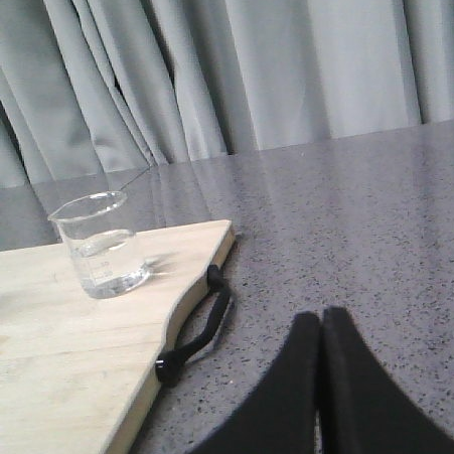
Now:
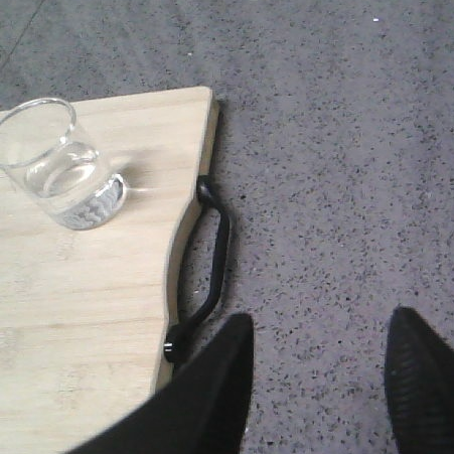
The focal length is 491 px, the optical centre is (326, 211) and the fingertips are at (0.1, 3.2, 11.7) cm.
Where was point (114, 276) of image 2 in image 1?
[124, 321]
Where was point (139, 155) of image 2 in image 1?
[165, 256]
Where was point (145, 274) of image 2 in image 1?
[151, 317]
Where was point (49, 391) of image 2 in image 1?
[45, 392]
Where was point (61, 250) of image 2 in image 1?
[84, 310]
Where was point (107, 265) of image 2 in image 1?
[119, 315]
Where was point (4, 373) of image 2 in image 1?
[8, 385]
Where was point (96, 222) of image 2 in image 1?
[117, 293]
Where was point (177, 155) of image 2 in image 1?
[195, 253]
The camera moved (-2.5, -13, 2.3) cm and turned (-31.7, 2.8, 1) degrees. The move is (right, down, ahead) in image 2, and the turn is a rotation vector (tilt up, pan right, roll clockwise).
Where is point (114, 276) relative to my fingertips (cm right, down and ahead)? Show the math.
In image 1: (124, 321)
Lens distortion: small
Without the rotation = (124, 321) rotated by (31.7, -2.8, -1) degrees = (88, 45)
Disparity in y = 45 - 276 = -231 px
Pixels from centre = 45 - 211 = -166 px
Depth = (focal length × move down - pixels from centre × move ahead) / disparity = (491 × (-13) - (-166) × 2.3) / (-231) = (-6383 - (-381.8)) / (-231) = -6001.2 / (-231) = 26.0 cm
Right of the camera = (x - centre x) × depth / focal length = (114 - 326) × 26.0 / 491 = -11.2 cm
Down from the camera = (y - centre y) × depth / focal length = (276 - 211) × 26.0 / 491 = 3.4 cm
Offset = (right, down, depth) - fingertips = (-11.2, 3.4, 26.0) - (0.1, 3.2, 11.7) = (-11.3, 0.2, 14.3) cm
Between the fingers? no
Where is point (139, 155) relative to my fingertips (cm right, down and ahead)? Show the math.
In image 1: (165, 256)
Lens distortion: small
Without the rotation = (165, 256) rotated by (31.7, -2.8, -1) degrees = (116, -32)
Disparity in y = -32 - 155 = -187 px
Pixels from centre = -32 - 211 = -243 px
Depth = (focal length × move down - pixels from centre × move ahead) / disparity = (491 × (-13) - (-243) × 2.3) / (-187) = (-6383 - (-558.9)) / (-187) = -5824.1 / (-187) = 31.1 cm
Right of the camera ≈ -11.7 cm
Down from the camera ≈ -3.5 cm
Offset = (right, down, depth) - fingertips = (-11.7, -3.5, 31.1) - (0.1, 3.2, 11.7) = (-11.8, -6.7, 19.4) cm
Between the fingers? no
